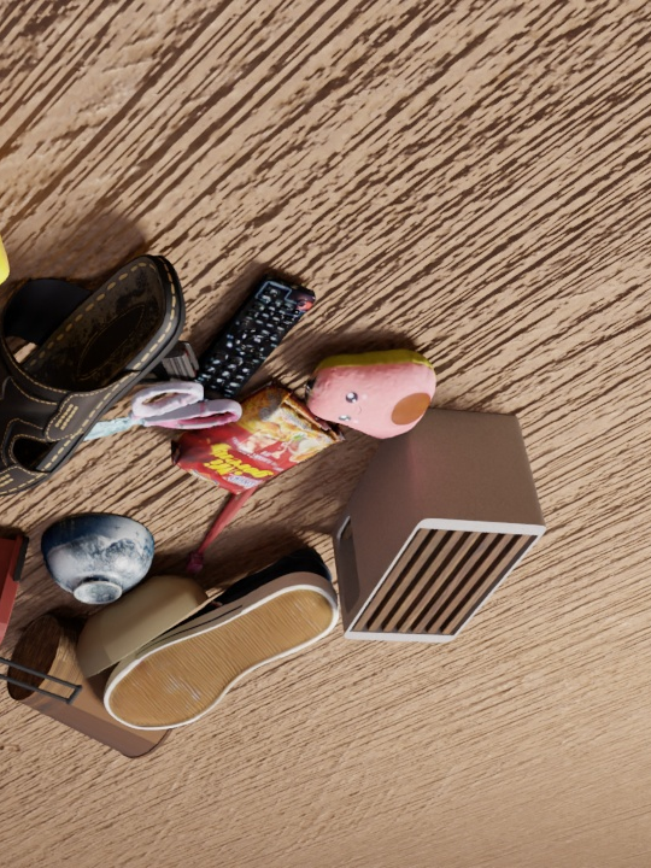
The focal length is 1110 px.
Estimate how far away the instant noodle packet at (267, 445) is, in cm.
96.3
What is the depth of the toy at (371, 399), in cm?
90.4
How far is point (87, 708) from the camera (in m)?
1.196
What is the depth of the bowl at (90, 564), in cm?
110.4
